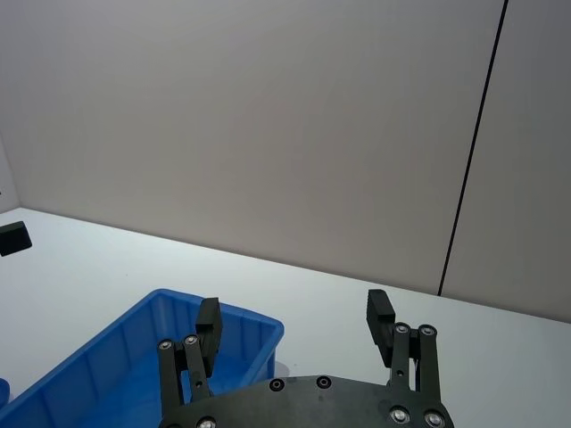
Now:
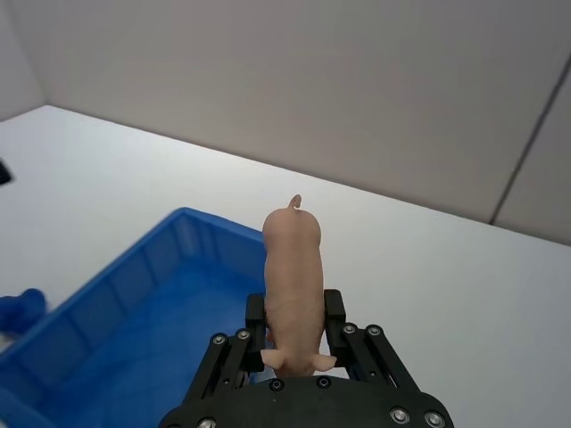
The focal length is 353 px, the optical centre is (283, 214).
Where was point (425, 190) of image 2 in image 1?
[378, 269]
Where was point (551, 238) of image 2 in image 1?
[489, 304]
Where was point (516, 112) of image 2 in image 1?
[438, 199]
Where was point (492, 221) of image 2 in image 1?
[439, 293]
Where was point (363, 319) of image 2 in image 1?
hidden
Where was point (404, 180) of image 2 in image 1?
[359, 261]
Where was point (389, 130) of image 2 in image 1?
[342, 218]
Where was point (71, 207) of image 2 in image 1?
[41, 299]
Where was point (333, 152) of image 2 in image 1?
[295, 239]
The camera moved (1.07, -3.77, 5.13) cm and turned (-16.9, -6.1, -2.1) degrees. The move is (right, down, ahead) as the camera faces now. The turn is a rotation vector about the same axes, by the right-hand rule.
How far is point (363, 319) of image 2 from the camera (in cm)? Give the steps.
Match in image 1: hidden, so can't triangulate
Estimated depth ≈ 38.0 cm
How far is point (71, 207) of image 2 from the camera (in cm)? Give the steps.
Match in image 1: (41, 299)
Lens distortion: small
With the camera's turn undone = (41, 299) rotated by (16.9, 6.1, 2.1) degrees = (96, 184)
Disparity in x = 96 − 71 = 25 px
Pixels from centre = 96 − 283 = -187 px
Depth = (focal length × move right − pixels from centre × move ahead) / disparity = (353 × 1.07 − (-187) × 5.13) / 25 = (377.71 − (-959.31)) / 25 = 1337.02 / 25 = 53.5 cm
